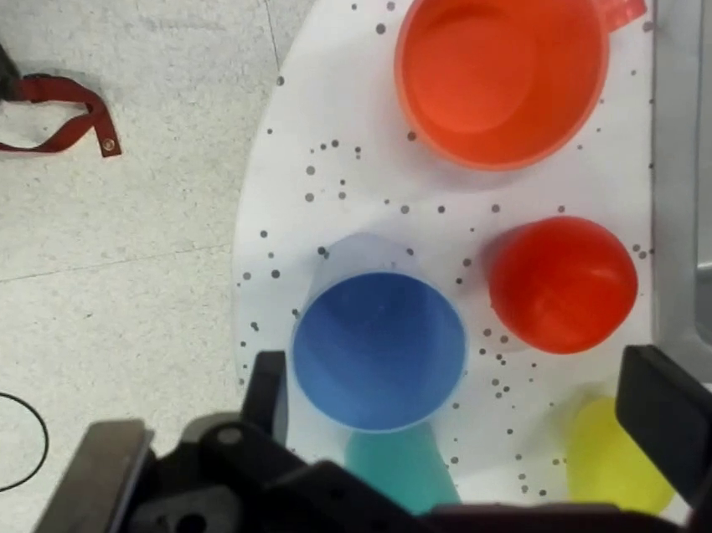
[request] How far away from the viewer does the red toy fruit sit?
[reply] 192 millimetres
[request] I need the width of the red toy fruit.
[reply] 45 millimetres
